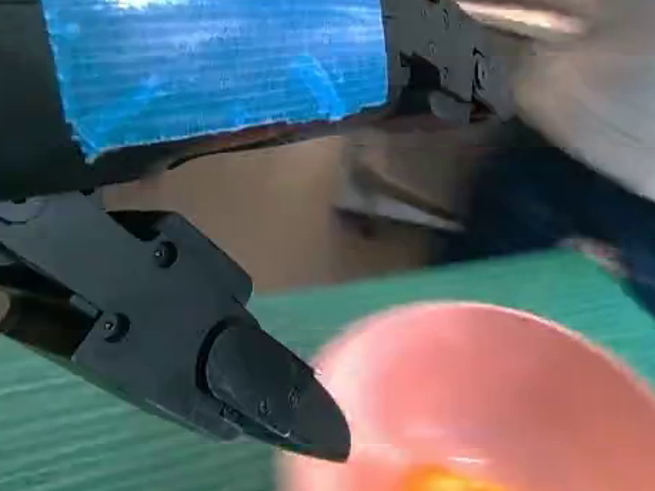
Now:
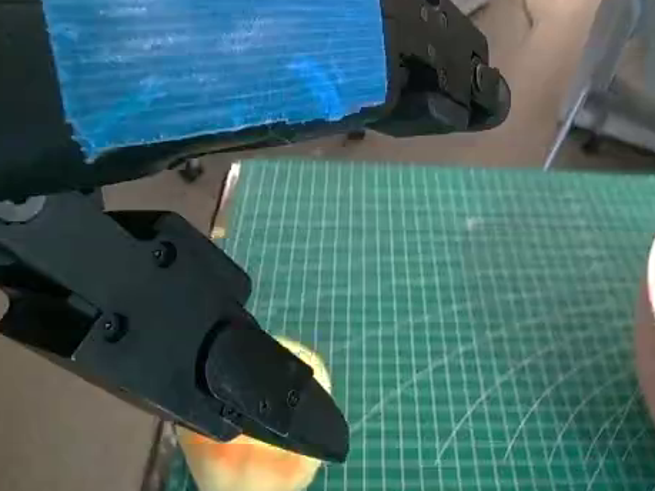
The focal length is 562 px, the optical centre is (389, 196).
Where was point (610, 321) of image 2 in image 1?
hidden
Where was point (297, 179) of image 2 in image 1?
out of view
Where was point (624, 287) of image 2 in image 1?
hidden
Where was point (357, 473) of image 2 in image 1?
out of view
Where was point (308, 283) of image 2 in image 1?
out of view
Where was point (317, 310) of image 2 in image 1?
out of view
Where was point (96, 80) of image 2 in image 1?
on the gripper
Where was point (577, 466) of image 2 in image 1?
out of view
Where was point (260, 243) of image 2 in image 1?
out of view
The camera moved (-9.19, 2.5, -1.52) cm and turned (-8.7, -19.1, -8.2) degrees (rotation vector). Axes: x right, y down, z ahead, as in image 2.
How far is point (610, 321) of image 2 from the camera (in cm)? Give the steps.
Same point in image 1: hidden, so can't triangulate
Estimated depth ≈ 36.1 cm
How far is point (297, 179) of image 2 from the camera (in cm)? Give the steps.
Same point in image 1: out of view, so can't triangulate
Estimated depth ≈ 43.4 cm
